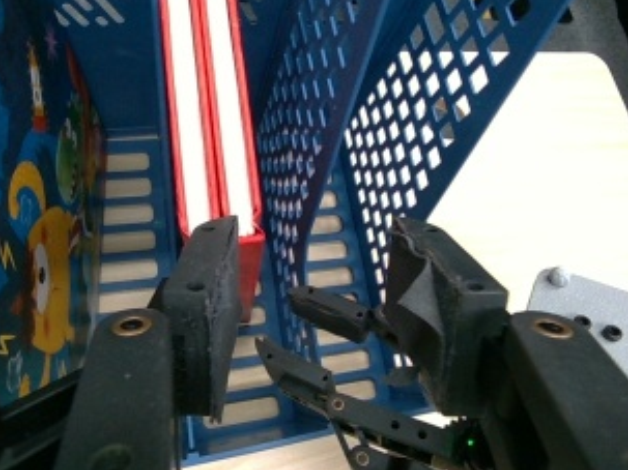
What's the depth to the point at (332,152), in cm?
About 22.7 centimetres.
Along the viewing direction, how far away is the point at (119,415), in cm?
About 5.3 centimetres.
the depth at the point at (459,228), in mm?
About 447 millimetres.
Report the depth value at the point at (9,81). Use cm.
About 18.1 centimetres.
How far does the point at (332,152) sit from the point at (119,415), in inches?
About 7.4 inches.
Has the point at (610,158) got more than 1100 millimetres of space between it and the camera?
No.
